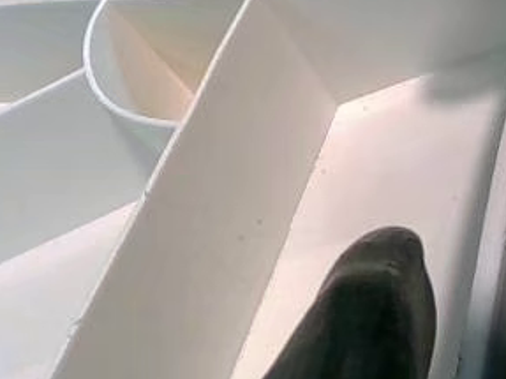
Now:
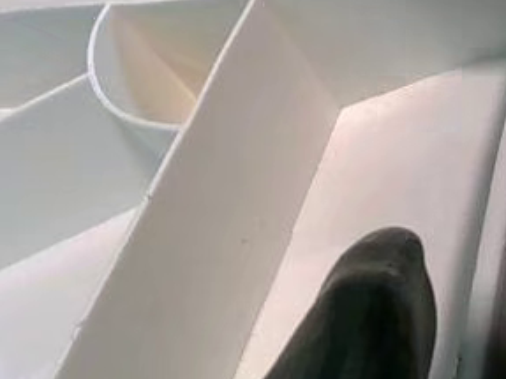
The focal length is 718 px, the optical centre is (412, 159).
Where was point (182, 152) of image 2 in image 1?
[180, 149]
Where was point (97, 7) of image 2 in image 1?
[94, 2]
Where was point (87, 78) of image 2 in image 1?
[83, 73]
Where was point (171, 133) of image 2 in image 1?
[169, 129]
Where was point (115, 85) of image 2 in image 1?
[112, 81]
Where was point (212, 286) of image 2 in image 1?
[213, 284]
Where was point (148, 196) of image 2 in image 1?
[146, 193]
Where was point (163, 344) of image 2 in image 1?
[165, 343]
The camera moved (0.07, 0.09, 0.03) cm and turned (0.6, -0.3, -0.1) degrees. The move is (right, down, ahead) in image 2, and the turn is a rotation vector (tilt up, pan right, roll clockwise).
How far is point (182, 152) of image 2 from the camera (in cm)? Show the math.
In image 1: (180, 149)
Lens distortion: small
With the camera's turn undone = (180, 149) rotated by (-0.6, 0.3, 0.1) degrees = (184, 156)
Parallax in y = 156 - 152 = 4 px, too small to triangulate
Estimated depth ≈ 12.1 cm
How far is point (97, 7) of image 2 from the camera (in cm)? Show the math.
In image 1: (94, 2)
Lens distortion: small
With the camera's turn undone = (94, 2) rotated by (-0.6, 0.3, 0.1) degrees = (99, 10)
Parallax in y = 10 - 7 = 3 px, too small to triangulate
Estimated depth ≈ 17.0 cm
